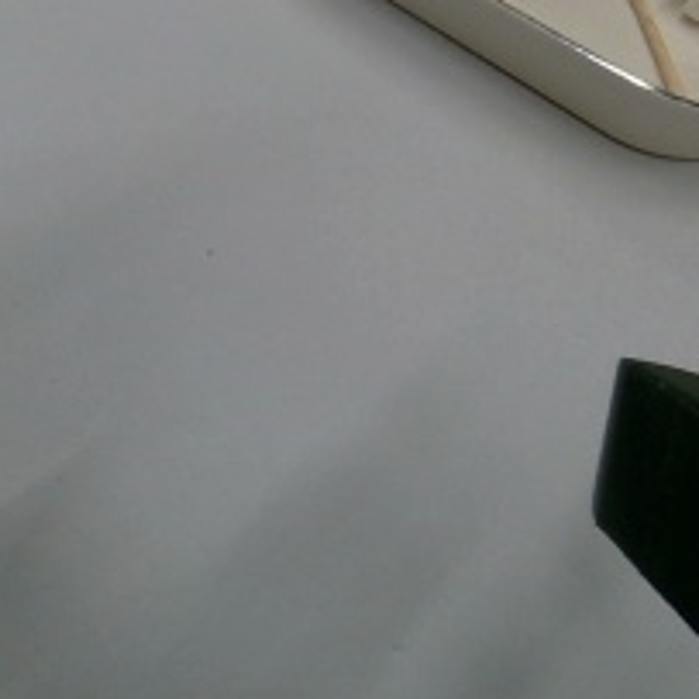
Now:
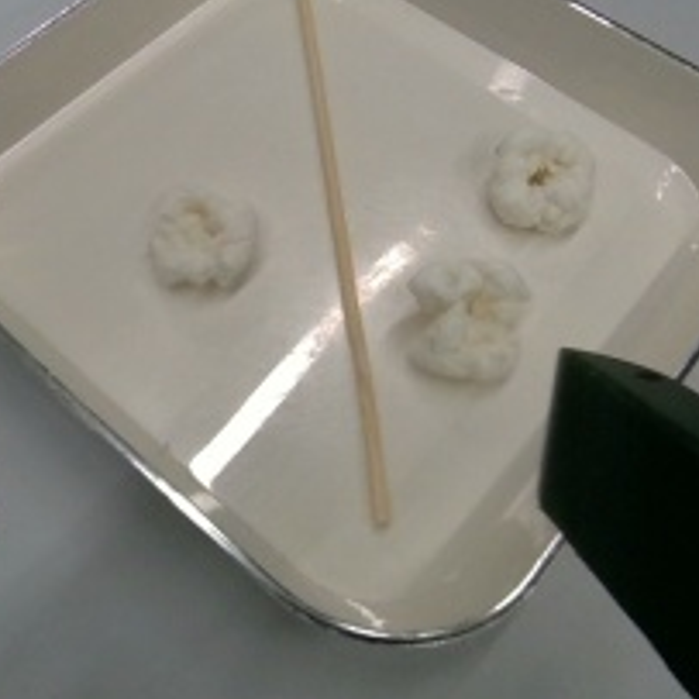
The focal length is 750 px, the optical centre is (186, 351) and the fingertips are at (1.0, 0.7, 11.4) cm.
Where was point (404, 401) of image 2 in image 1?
[682, 39]
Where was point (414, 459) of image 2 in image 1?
[696, 74]
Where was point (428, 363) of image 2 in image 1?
out of view
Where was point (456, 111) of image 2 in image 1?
out of view
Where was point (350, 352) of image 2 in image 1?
[632, 8]
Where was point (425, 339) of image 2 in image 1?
out of view
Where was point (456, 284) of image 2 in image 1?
out of view
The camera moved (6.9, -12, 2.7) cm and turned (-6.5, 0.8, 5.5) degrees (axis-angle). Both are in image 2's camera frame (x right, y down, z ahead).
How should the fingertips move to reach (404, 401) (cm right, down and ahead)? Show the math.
In image 1: (682, 39)
Lens distortion: small
Without the rotation = (682, 39) rotated by (6.5, -0.8, -5.5) degrees = (658, -112)
Disparity in y = -112 - 401 = -513 px
Pixels from centre = -112 - 351 = -463 px
Depth = (focal length * move down - pixels from centre * move ahead) / disparity = (750 * (-12) - (-463) * 2.7) / (-513) = (-9000 - (-1250.1)) / (-513) = -7749.9 / (-513) = 15.1 cm
Right of the camera = (x - centre x) * depth / focal length = (404 - 186) * 15.1 / 750 = 4.4 cm
Down from the camera = (y - centre y) * depth / focal length = (401 - 351) * 15.1 / 750 = 1.0 cm
Offset = (right, down, depth) - fingertips = (4.4, 1.0, 15.1) - (1.0, 0.7, 11.4) = (3.4, 0.3, 3.7) cm
If I closed now, would that point be between the fingertips? no
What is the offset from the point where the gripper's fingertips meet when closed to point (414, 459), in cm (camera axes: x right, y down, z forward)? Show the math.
In image 1: (696, 74)
Lens distortion: small
Without the rotation = (696, 74) rotated by (6.5, -0.8, -5.5) degrees = (674, -75)
Disparity in y = -75 - 459 = -534 px
Pixels from centre = -75 - 351 = -426 px
Depth = (focal length * move down - pixels from centre * move ahead) / disparity = (750 * (-12) - (-426) * 2.7) / (-534) = (-9000 - (-1150.2)) / (-534) = -7849.8 / (-534) = 14.7 cm
Right of the camera = (x - centre x) * depth / focal length = (414 - 186) * 14.7 / 750 = 4.5 cm
Down from the camera = (y - centre y) * depth / focal length = (459 - 351) * 14.7 / 750 = 2.1 cm
Offset = (right, down, depth) - fingertips = (4.5, 2.1, 14.7) - (1.0, 0.7, 11.4) = (3.5, 1.4, 3.3) cm
If I closed now, would that point be between the fingertips? no
